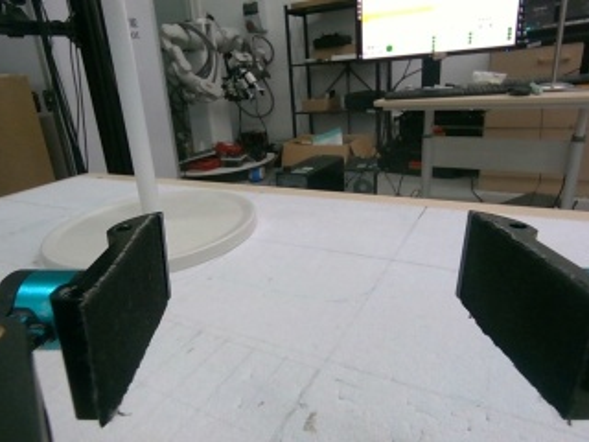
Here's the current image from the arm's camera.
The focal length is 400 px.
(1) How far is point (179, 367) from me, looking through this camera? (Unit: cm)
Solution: Approximately 21.2cm.
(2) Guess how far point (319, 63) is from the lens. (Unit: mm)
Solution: Approximately 3089mm.
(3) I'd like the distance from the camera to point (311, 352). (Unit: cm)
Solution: Approximately 21.8cm.
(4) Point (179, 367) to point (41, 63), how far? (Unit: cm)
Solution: Approximately 242.6cm.
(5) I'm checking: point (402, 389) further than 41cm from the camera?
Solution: No.
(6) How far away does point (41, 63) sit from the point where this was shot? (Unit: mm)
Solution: Approximately 2049mm.
